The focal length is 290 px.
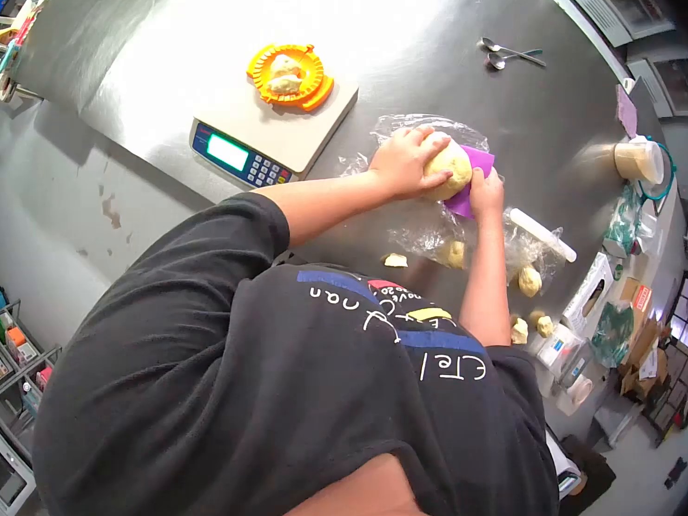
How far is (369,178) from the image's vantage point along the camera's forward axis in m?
0.380

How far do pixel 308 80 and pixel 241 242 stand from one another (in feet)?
0.887

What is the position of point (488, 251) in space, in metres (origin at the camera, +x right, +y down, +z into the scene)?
(0.211, -0.011, 0.375)

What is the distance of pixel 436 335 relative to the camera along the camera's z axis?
22.3 cm

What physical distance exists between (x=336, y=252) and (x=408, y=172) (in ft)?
0.579

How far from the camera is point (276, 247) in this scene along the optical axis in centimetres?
29.2

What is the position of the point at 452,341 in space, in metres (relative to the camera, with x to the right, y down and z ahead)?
(0.091, 0.067, 0.218)

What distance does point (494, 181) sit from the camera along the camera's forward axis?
1.308ft

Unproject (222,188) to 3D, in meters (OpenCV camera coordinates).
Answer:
(-0.209, -0.125, 0.457)

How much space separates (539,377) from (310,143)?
931mm

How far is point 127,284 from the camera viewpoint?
5.21 inches

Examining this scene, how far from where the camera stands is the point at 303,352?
14.5 cm

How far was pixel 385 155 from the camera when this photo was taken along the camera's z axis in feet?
1.295

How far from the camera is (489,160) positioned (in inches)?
16.05

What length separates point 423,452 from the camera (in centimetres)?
14.4

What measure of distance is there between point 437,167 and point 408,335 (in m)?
0.277
